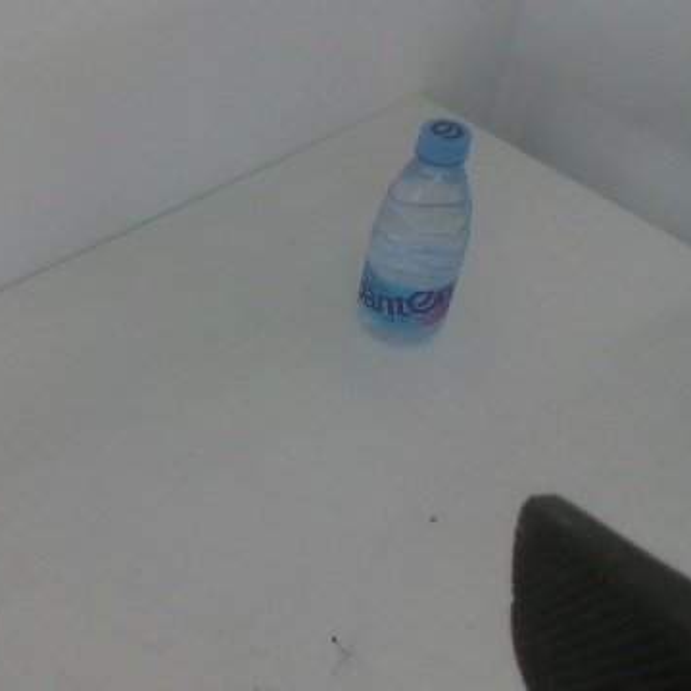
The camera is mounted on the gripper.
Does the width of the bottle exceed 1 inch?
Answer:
Yes
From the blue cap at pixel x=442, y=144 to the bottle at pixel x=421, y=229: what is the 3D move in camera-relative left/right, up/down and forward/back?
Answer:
Left by 0.3 inches, down by 1.9 inches, forward by 0.9 inches
